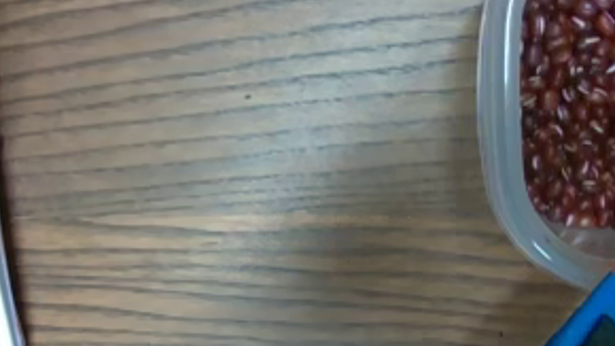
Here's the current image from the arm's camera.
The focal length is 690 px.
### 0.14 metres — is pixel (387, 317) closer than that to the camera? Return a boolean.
false

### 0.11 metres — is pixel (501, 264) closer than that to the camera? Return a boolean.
false

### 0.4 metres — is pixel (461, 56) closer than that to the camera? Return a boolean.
true

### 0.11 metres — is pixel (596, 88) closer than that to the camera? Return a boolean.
false

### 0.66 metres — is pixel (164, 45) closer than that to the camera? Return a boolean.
true

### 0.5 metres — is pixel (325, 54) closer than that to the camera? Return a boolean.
true

